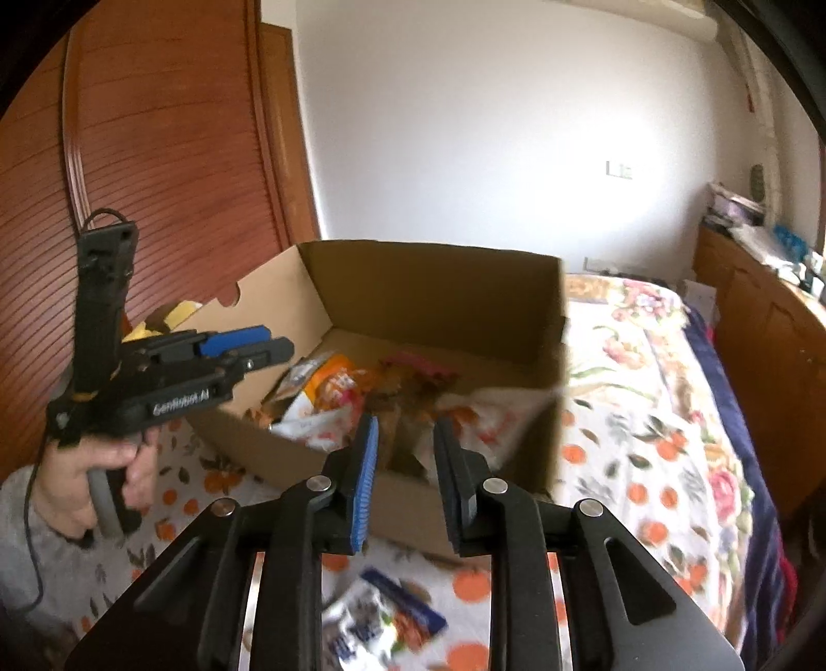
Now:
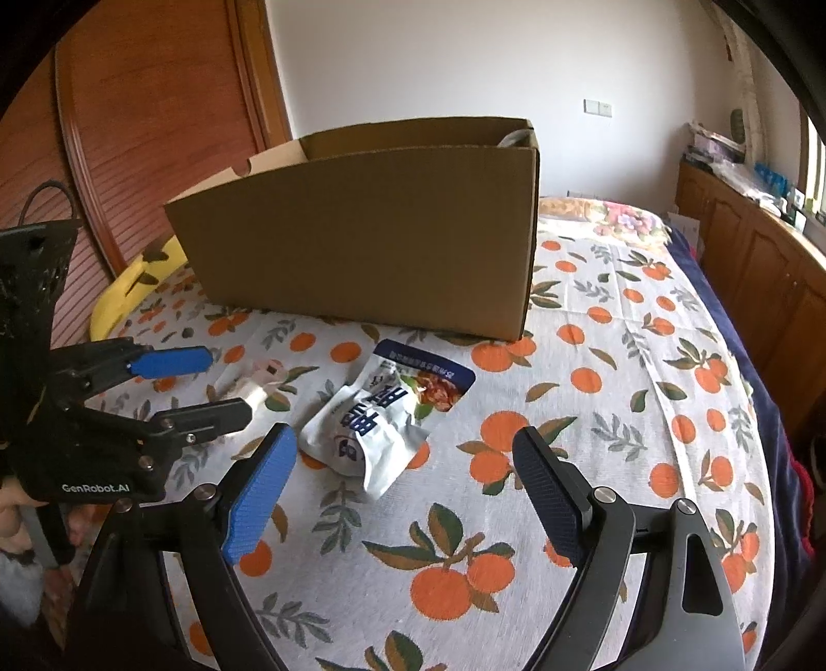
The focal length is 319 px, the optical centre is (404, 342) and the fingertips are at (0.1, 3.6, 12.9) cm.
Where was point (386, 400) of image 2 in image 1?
[366, 635]
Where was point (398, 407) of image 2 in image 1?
[375, 643]
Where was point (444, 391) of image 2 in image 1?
[418, 633]
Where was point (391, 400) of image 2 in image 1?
[370, 637]
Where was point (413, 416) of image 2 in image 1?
[389, 651]
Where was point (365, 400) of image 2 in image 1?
[348, 631]
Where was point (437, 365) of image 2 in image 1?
[415, 608]
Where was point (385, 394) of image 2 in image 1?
[365, 629]
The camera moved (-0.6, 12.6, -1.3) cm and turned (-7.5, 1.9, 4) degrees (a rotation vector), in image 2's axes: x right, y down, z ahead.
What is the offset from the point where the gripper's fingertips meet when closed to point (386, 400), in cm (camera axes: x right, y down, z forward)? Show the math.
Same point in image 1: (366, 635)
Lens distortion: too large to triangulate
Depth by eye ≈ 15.8 cm
Right of the camera = (x − centre x) × depth / focal length = (386 − 404) × 15.8 / 319 = -0.9 cm
Down from the camera = (y − centre y) × depth / focal length = (400 − 342) × 15.8 / 319 = 2.9 cm
From the fingertips = (right, down, depth) − fingertips = (-0.9, 2.9, 15.8) − (0.1, 3.6, 12.9) = (-1.0, -0.7, 2.9) cm
If I closed now, would that point be between the fingertips? no
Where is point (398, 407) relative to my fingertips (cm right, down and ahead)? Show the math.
Same point in image 1: (375, 643)
Lens distortion: too large to triangulate
Depth by eye ≈ 15.5 cm
Right of the camera = (x − centre x) × depth / focal length = (398 − 404) × 15.5 / 319 = -0.3 cm
Down from the camera = (y − centre y) × depth / focal length = (407 − 342) × 15.5 / 319 = 3.2 cm
From the fingertips = (right, down, depth) − fingertips = (-0.3, 3.2, 15.5) − (0.1, 3.6, 12.9) = (-0.4, -0.4, 2.6) cm
If I closed now, would that point be between the fingertips? no
